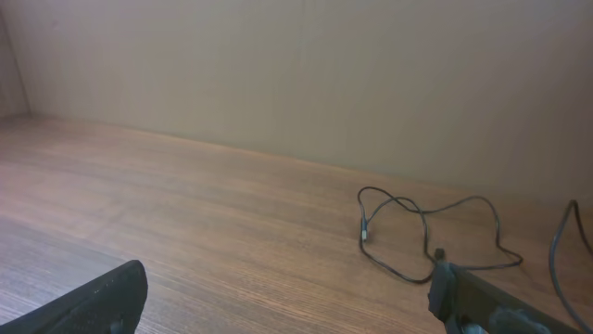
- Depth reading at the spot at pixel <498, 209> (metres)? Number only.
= 0.515
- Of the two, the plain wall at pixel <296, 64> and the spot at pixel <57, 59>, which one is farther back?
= spot at pixel <57, 59>
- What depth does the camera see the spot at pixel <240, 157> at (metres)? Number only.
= 0.657
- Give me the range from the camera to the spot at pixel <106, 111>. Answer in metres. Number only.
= 0.801
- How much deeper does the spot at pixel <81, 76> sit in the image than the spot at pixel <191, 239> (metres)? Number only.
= 0.385
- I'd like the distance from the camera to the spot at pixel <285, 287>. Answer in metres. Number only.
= 0.335
